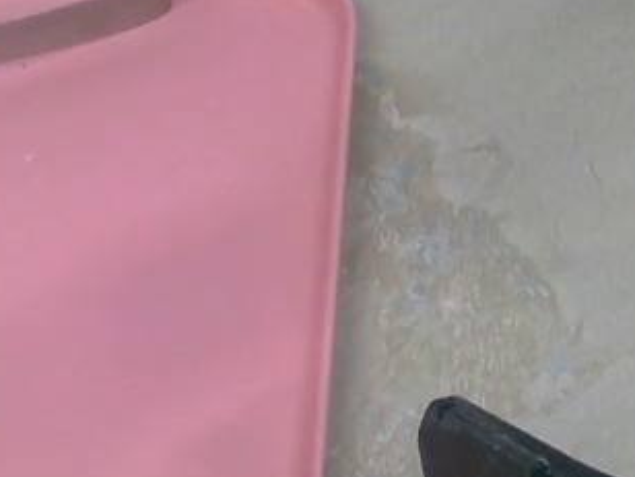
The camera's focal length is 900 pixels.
Give me the range from the camera to the spot at pixel (223, 112). Reply in plain English. The spot at pixel (223, 112) sits about 30.5 cm away.
Give me the range from the camera to the spot at pixel (526, 275). Reply in plain English. The spot at pixel (526, 275) sits about 27.9 cm away.
Give me the range from the camera to the spot at pixel (409, 143). Reply in plain English. The spot at pixel (409, 143) sits about 30.2 cm away.
Give me the range from the camera to the spot at pixel (295, 174). Reply in plain English. The spot at pixel (295, 174) sits about 29.4 cm away.
Give me the range from the camera to the spot at pixel (106, 182). Reply in plain English. The spot at pixel (106, 182) sits about 28.9 cm away.
